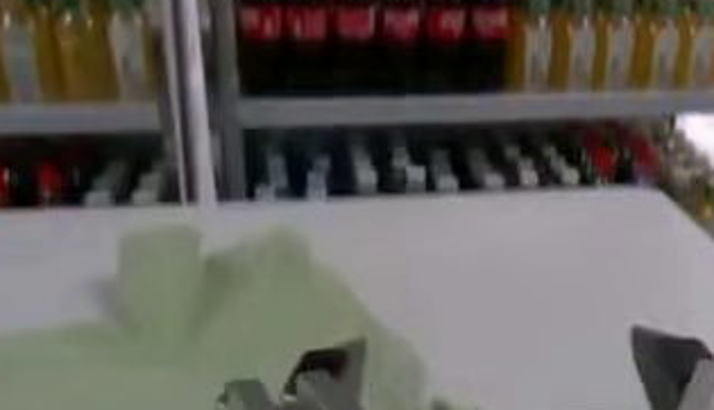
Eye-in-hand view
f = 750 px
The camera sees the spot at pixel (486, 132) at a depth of 149 cm.
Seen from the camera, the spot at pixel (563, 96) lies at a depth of 121 cm.
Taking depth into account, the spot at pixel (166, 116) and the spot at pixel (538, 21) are 59 cm apart.
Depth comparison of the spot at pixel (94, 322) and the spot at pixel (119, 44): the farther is the spot at pixel (119, 44).
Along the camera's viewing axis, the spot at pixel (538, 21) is 118 cm out.
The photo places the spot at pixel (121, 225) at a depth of 65 cm.
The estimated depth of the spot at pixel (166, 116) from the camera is 111 cm.
